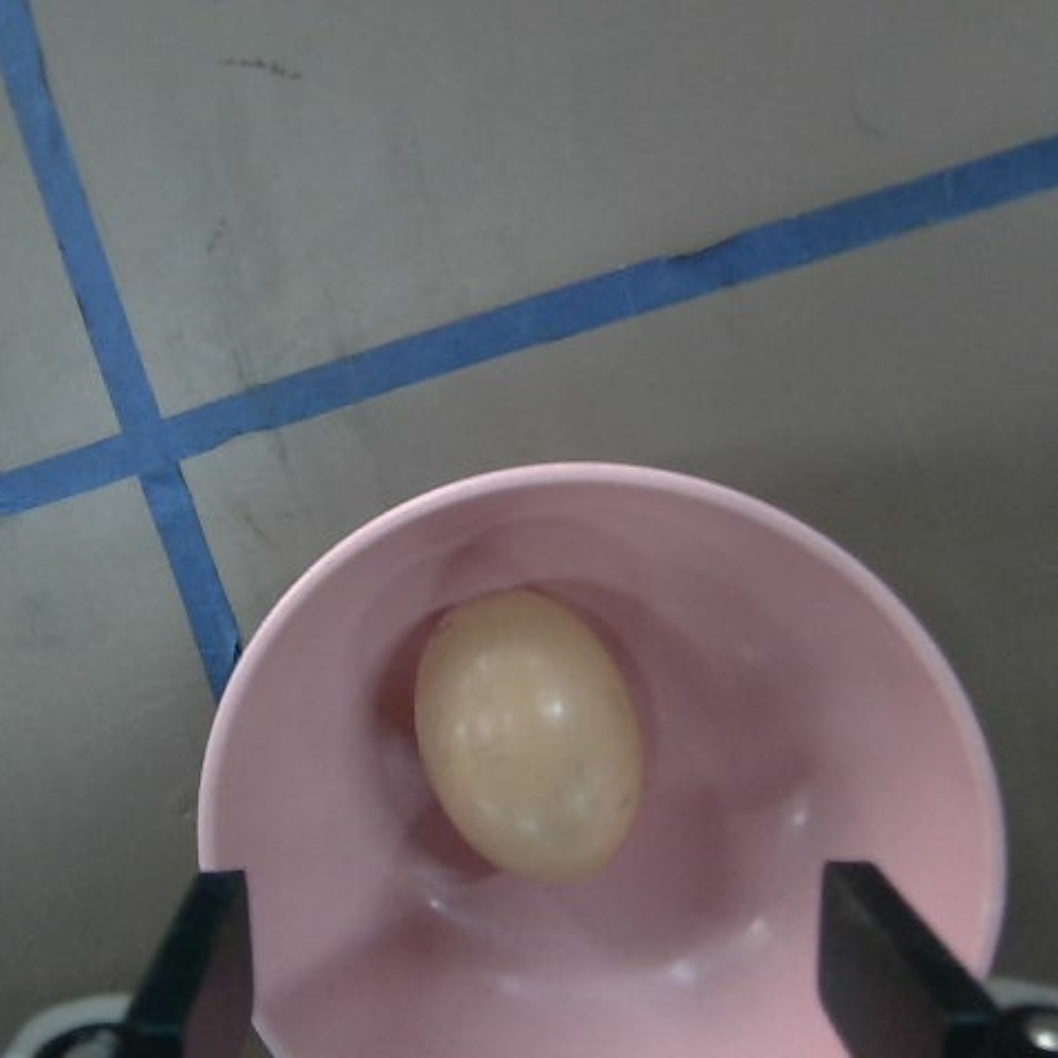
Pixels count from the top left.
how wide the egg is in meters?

0.042 m

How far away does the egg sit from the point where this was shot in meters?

0.193 m

